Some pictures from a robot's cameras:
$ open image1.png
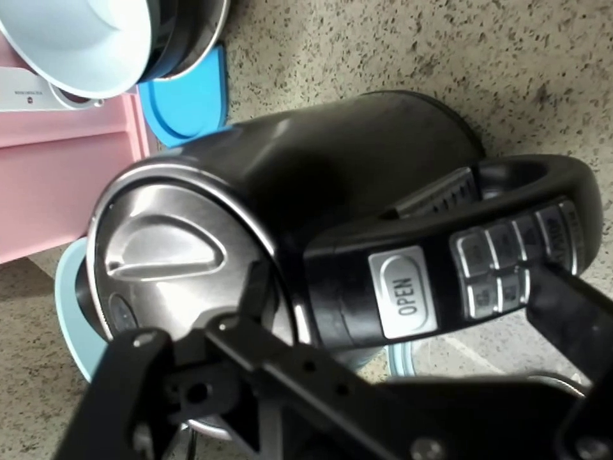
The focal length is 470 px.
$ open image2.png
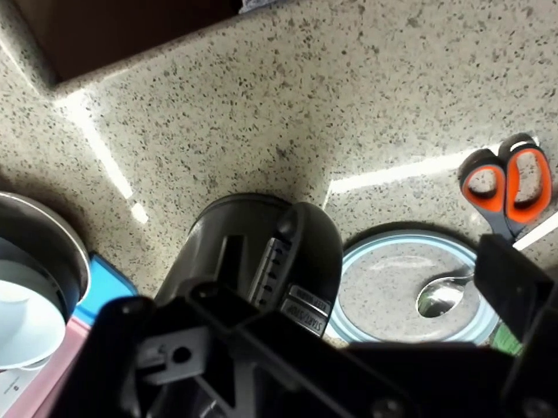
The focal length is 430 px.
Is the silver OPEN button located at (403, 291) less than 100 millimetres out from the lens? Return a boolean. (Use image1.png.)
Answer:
False
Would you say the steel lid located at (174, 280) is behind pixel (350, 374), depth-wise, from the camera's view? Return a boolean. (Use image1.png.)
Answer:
True
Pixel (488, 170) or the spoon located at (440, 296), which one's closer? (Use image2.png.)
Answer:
Pixel (488, 170)
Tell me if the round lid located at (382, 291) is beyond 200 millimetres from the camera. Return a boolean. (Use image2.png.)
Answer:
True
